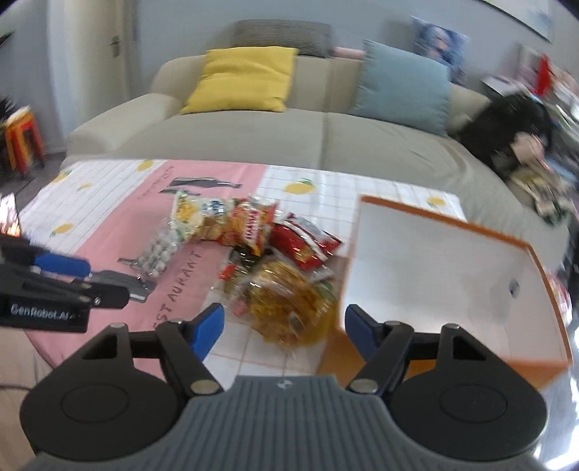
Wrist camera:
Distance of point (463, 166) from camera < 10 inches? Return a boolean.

false

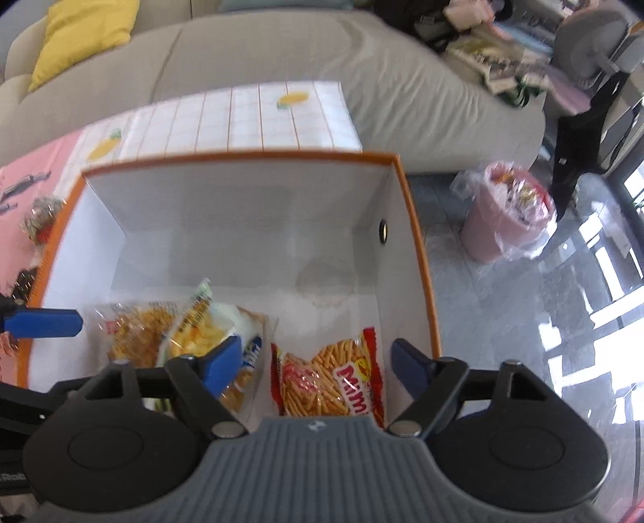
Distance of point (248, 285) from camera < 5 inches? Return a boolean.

false

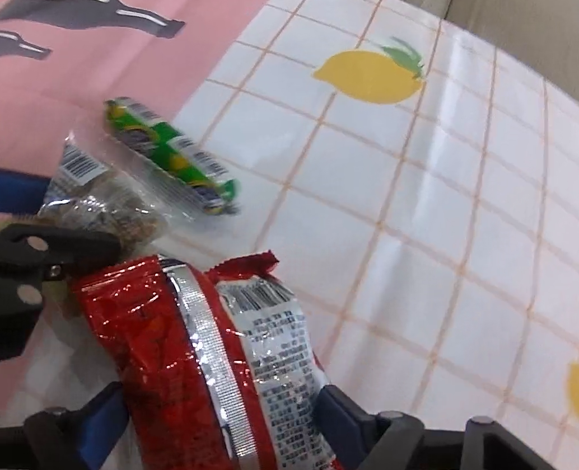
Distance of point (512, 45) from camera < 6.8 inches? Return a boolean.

false

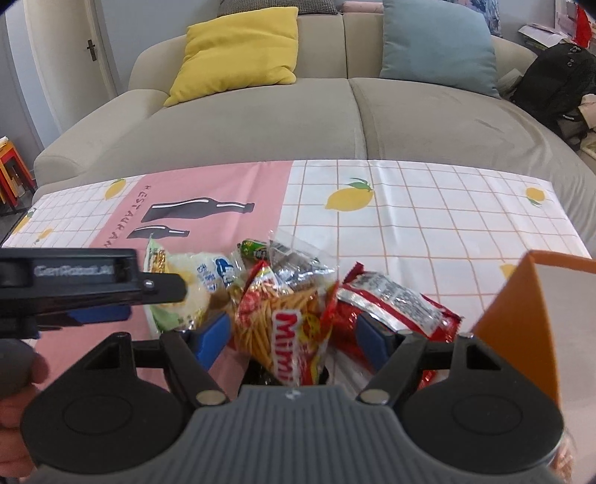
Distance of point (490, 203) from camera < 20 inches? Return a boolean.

true

